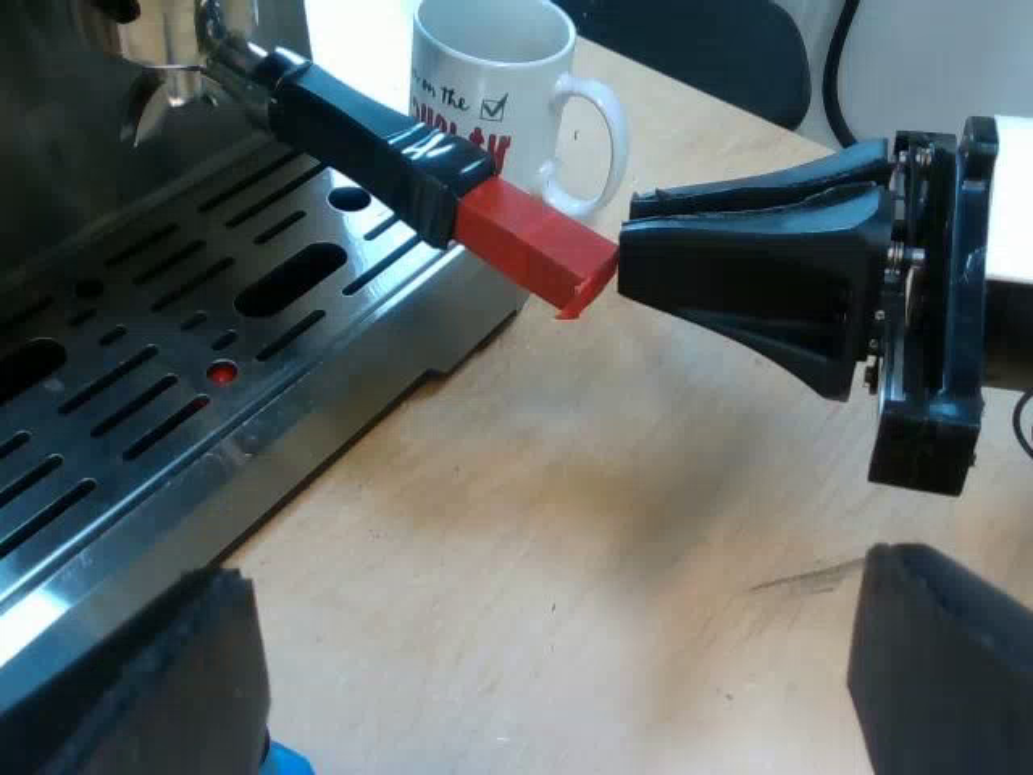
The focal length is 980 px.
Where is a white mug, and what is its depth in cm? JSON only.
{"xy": [494, 89], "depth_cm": 46.9}
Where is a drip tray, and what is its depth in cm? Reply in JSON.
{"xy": [147, 402], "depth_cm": 34.8}
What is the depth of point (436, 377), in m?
0.451
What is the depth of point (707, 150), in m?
0.614
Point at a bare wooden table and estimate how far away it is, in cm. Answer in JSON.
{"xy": [614, 533], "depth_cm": 40.6}
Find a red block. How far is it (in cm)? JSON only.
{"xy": [531, 241], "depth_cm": 27.4}
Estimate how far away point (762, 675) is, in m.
0.372
